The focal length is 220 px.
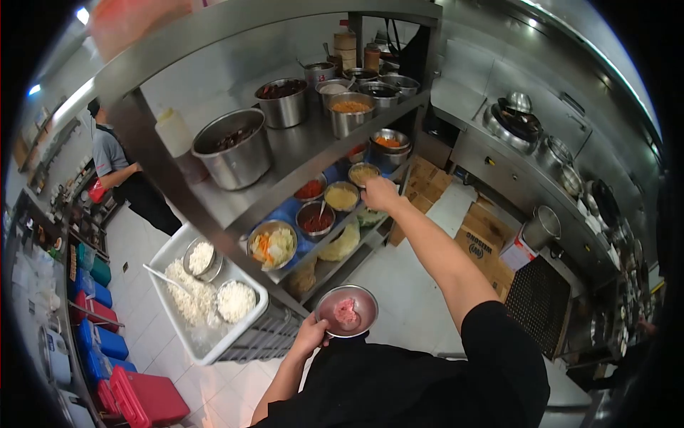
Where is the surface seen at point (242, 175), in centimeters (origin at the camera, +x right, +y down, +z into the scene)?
(-21.2, -11.3, 44.3)

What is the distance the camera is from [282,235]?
69.1 cm

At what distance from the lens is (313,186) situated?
74.3 cm

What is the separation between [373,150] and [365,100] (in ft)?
1.137

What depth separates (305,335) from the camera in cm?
44.0

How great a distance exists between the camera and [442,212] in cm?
164.3

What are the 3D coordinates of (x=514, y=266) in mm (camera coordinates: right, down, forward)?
(1356, 309, 1258)

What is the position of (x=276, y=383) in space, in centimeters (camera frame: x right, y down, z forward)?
(-13.6, 34.5, 37.9)

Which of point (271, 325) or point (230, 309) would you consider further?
point (271, 325)

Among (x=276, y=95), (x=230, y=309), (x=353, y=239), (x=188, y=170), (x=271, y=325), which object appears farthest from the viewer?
(x=353, y=239)

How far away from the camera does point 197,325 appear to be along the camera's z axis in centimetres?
63.3

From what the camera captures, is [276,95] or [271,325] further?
[271,325]

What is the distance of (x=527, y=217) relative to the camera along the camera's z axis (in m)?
1.119

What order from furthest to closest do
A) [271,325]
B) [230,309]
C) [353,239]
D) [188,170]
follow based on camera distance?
[353,239] → [271,325] → [230,309] → [188,170]

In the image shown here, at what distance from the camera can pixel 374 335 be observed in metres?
1.147

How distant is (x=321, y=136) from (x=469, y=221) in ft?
4.703

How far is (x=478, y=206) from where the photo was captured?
1.681m

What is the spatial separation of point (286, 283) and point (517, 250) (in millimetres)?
1546

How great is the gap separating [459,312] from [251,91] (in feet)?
2.474

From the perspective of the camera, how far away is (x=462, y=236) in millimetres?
1517

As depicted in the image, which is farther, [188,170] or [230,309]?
[230,309]

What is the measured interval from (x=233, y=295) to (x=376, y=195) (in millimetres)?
559

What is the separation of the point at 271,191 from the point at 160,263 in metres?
0.656
